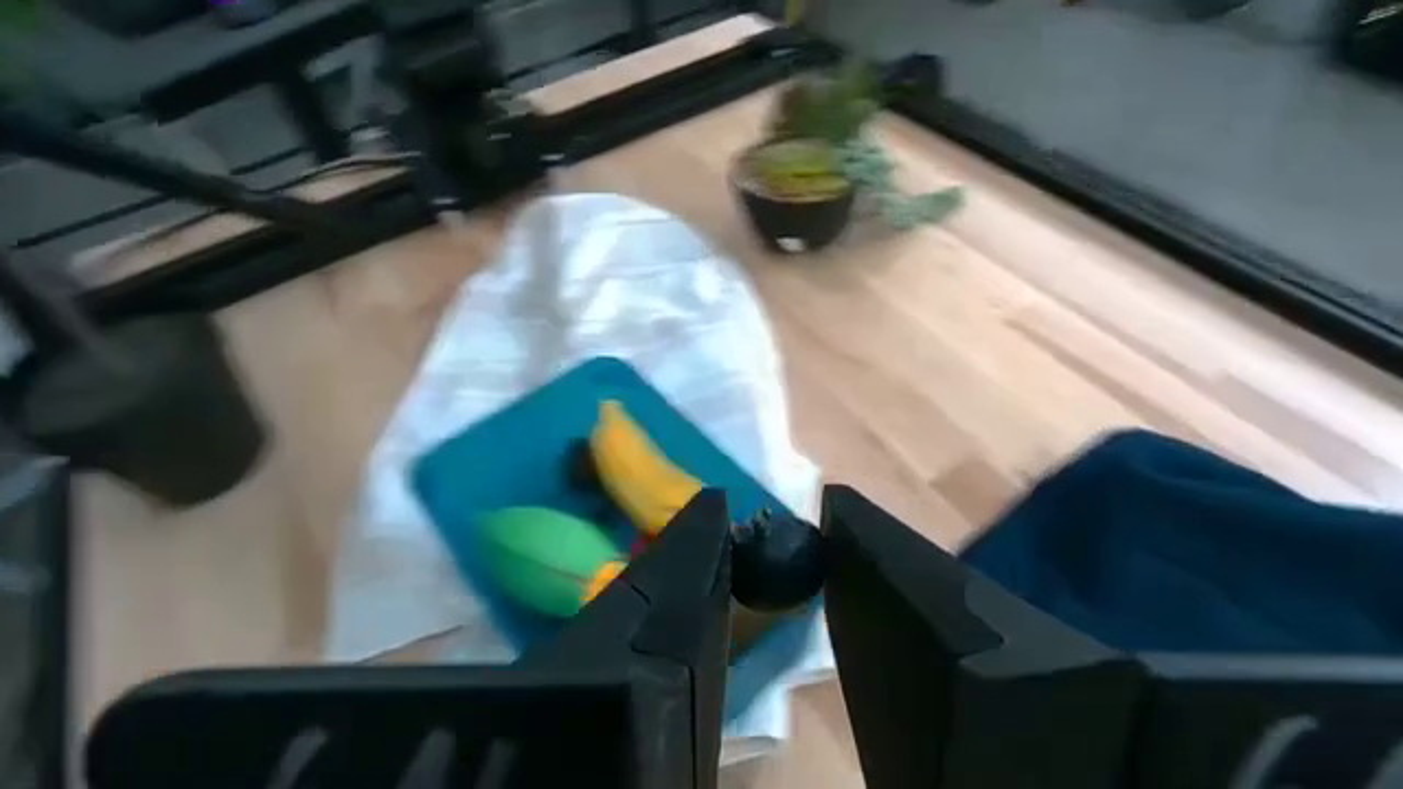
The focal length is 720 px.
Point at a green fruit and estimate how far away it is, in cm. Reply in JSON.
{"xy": [549, 549], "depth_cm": 33.3}
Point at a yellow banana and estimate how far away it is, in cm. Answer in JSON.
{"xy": [649, 485], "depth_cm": 36.7}
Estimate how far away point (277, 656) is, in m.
0.379
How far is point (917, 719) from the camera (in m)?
0.067
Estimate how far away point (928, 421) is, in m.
0.445
